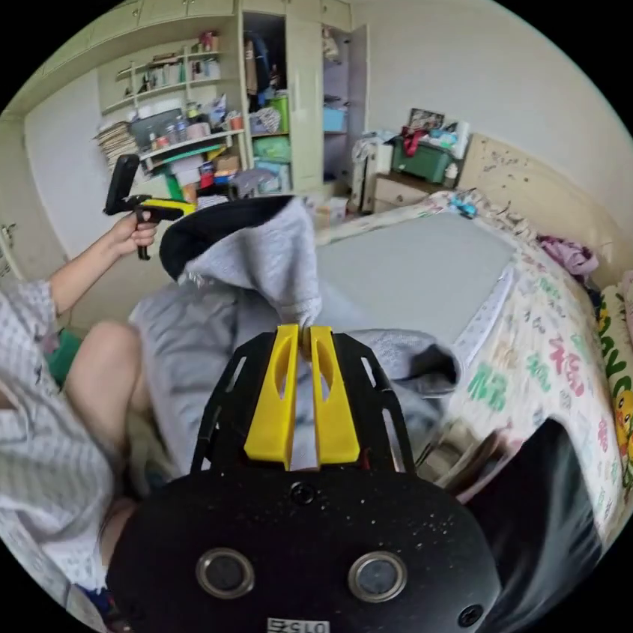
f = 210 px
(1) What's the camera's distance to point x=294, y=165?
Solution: Roughly 2.142 m.
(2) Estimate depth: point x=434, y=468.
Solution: Roughly 0.246 m.
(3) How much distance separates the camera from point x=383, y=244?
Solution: Roughly 0.720 m.
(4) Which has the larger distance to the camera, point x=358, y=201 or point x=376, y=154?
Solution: Point x=358, y=201.
